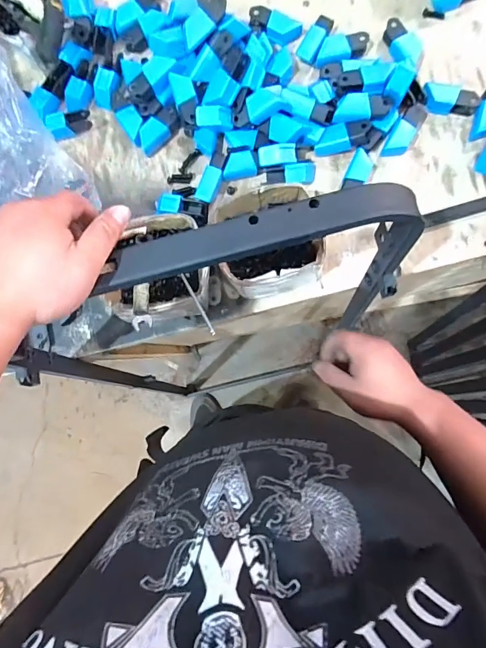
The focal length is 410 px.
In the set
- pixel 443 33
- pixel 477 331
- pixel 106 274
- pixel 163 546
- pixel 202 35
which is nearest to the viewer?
pixel 163 546

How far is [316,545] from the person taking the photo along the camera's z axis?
0.249 m

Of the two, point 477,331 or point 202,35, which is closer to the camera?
point 202,35

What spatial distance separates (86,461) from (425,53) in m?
1.473

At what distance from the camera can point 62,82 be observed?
0.679 meters

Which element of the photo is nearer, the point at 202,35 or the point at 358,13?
the point at 202,35

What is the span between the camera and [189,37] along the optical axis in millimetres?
630

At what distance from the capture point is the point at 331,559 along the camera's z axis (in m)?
0.244

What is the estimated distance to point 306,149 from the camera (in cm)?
66.8

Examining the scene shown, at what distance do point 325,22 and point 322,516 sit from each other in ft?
2.461

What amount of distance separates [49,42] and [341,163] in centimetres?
48.0

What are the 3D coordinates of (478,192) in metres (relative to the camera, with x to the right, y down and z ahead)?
(0.382, -0.212, 0.660)

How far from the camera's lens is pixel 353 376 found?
0.465 metres

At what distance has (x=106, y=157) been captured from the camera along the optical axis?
693 millimetres

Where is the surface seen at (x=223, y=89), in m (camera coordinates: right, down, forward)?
(-0.028, -0.344, 0.604)

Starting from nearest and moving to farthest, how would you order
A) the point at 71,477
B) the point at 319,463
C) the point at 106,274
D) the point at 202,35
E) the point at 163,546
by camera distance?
the point at 163,546 < the point at 319,463 < the point at 106,274 < the point at 202,35 < the point at 71,477

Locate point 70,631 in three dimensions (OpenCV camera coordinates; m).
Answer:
(-0.089, 0.158, 0.206)

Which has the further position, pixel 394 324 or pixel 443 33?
pixel 394 324

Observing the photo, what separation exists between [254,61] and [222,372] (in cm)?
96.4

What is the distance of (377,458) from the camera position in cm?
71.0

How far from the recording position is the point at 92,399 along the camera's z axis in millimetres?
1427

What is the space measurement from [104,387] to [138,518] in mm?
1215

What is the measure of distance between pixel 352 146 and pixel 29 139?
1.596 ft
